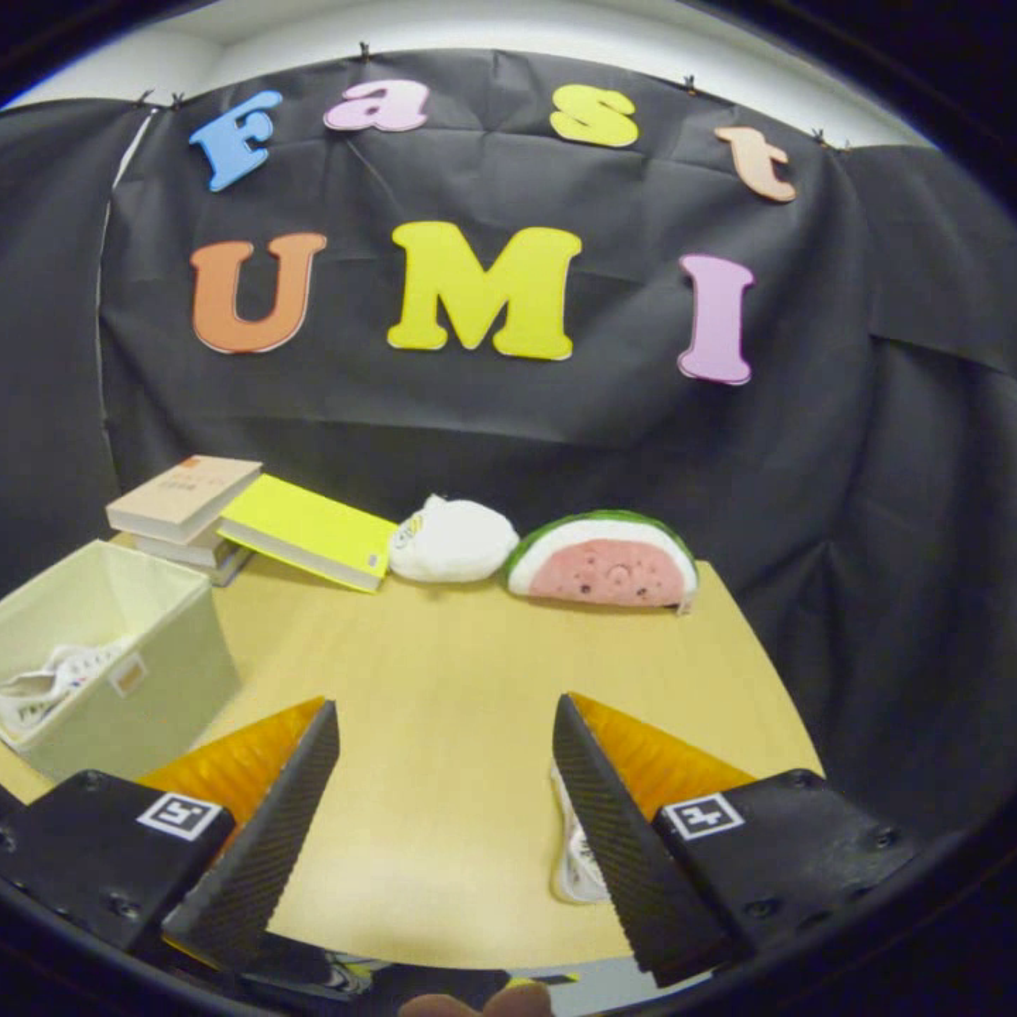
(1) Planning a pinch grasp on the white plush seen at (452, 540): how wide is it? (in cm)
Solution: 19.9 centimetres
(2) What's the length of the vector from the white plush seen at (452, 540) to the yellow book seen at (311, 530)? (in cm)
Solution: 22.1 centimetres
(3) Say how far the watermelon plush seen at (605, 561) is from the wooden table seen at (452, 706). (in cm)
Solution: 32.8 centimetres
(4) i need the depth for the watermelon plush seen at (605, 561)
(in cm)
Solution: 63.7 centimetres
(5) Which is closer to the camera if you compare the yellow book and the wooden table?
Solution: the wooden table
